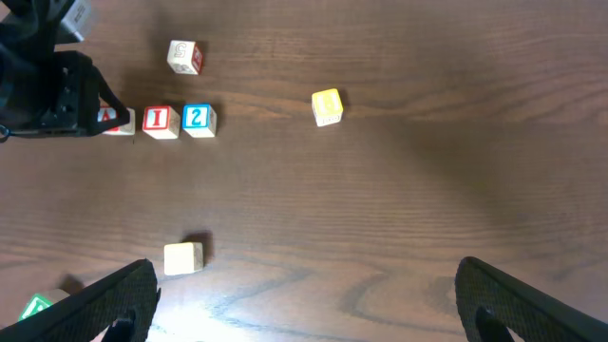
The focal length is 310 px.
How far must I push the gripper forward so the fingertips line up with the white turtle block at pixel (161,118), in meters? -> 0.273 meters.
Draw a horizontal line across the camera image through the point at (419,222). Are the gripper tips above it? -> No.
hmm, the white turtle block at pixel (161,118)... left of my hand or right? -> Left.
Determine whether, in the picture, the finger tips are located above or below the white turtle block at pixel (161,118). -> Below.
